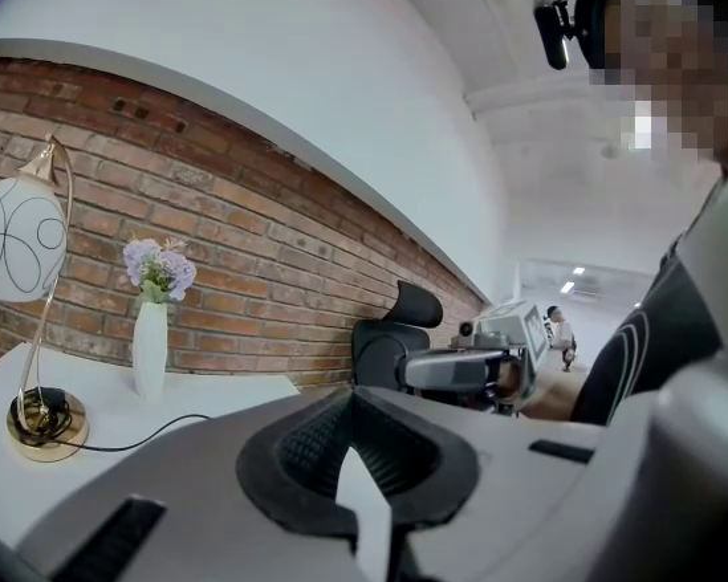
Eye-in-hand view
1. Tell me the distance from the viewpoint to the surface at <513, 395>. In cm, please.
16.0
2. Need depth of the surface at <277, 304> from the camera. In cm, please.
58.3
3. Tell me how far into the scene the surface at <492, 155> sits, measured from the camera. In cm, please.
171.1
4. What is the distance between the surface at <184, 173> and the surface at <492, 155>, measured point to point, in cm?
256.5
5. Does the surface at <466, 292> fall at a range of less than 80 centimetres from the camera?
No.
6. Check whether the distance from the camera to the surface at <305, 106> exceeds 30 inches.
No.
